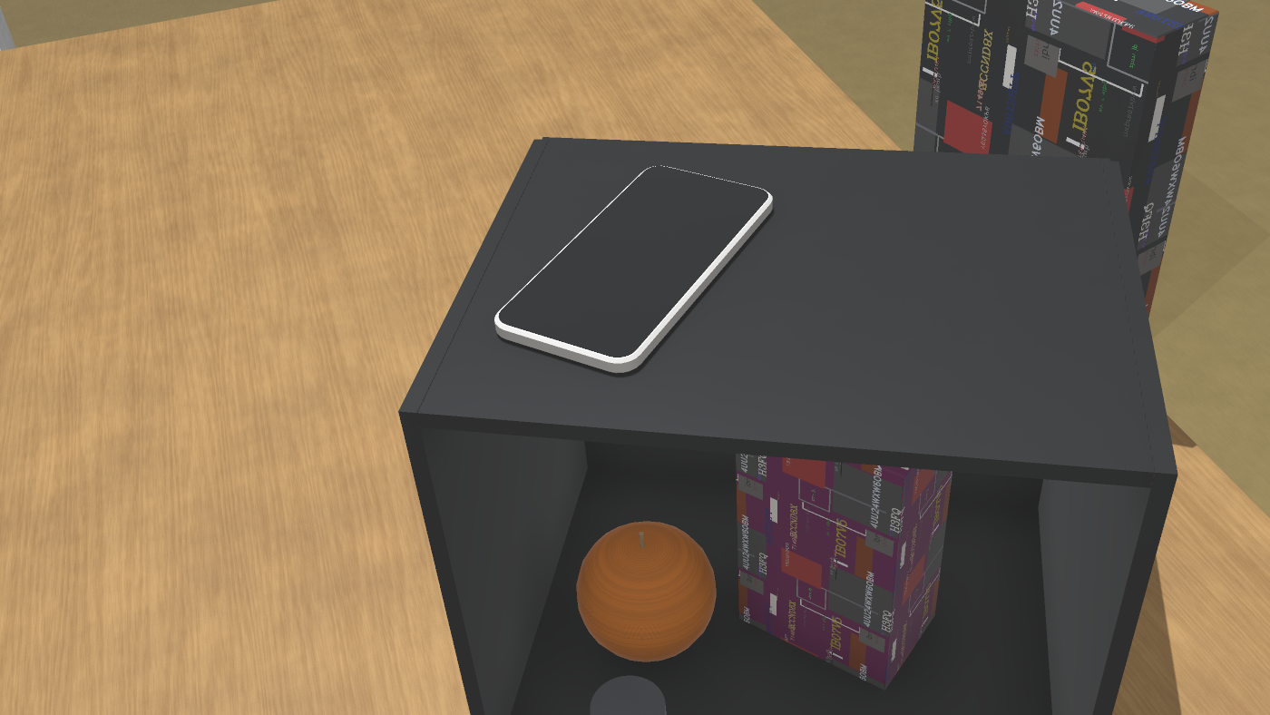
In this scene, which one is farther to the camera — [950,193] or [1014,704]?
[1014,704]

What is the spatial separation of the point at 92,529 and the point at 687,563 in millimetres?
415

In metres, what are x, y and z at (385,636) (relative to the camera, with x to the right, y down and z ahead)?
(-0.148, 0.165, 0.763)

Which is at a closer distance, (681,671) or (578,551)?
(681,671)

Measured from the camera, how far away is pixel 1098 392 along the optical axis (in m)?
0.512

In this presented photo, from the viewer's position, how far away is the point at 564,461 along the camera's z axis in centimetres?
78.8

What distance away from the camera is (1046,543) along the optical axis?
0.751 m

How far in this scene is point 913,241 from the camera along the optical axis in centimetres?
60.3

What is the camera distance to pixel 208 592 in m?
0.799

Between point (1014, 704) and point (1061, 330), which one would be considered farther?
point (1014, 704)

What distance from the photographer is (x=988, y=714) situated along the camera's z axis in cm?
68.5

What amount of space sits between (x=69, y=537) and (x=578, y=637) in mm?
355

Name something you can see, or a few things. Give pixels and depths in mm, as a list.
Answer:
- phone [634, 269]: 585 mm

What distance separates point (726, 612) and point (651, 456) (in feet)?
0.416

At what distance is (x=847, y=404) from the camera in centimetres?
51.6

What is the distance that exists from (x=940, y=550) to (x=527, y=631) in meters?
0.233

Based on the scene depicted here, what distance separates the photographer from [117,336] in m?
1.017

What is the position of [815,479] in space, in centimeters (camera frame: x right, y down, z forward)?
(8.9, 6.0, 63.8)
